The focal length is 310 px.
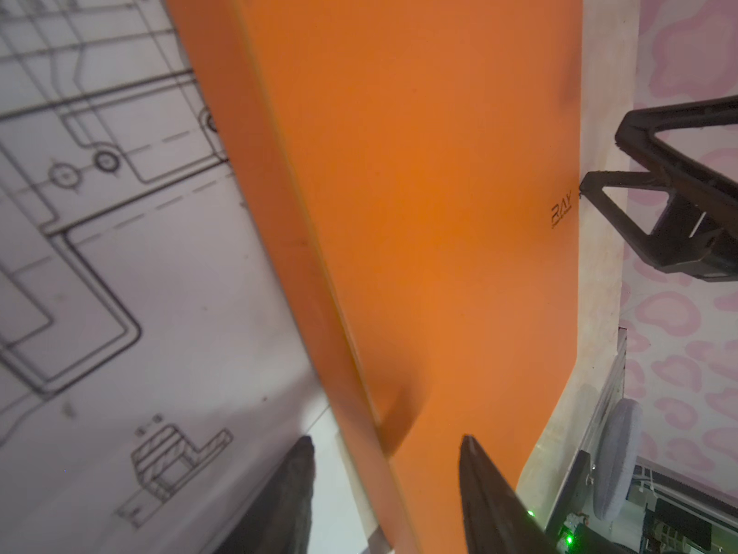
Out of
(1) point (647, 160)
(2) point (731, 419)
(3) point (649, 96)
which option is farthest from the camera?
(2) point (731, 419)

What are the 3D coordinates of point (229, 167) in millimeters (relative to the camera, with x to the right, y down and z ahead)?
(-32, -23, 73)

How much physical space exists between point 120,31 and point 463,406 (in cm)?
14.0

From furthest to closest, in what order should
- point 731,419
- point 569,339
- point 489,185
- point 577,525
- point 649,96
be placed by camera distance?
1. point 731,419
2. point 649,96
3. point 577,525
4. point 569,339
5. point 489,185

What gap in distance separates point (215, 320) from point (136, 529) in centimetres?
4.4

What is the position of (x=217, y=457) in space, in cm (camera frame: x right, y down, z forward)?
(-3.7, 4.2, 7.9)

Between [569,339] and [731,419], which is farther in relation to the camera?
[731,419]

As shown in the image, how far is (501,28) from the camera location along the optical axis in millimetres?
113

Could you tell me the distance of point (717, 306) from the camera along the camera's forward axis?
0.384 meters

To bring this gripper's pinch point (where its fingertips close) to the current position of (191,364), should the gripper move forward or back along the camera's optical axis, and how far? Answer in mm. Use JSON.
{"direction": "back", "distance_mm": 21}

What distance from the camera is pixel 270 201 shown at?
0.236 ft

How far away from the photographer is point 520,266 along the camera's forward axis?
151 millimetres

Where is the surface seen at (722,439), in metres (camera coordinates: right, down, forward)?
(0.552, 0.236, 0.451)

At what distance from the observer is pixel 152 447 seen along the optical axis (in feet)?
0.229

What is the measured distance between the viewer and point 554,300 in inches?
7.53

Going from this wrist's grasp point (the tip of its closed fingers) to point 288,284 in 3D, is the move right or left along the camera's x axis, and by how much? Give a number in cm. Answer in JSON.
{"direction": "left", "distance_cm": 2.5}

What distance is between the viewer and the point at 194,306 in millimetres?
72

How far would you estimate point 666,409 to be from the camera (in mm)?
490

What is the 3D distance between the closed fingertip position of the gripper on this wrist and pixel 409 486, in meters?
0.017

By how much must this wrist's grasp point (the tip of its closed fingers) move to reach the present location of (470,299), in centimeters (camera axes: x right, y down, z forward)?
(3.6, -4.2, 2.7)

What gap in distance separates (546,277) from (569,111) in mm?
93

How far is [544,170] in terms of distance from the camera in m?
0.157

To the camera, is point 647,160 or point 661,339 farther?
point 661,339

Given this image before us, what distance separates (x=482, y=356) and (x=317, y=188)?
0.101 meters

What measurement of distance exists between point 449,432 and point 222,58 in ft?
0.411

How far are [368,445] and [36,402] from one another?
0.250 feet
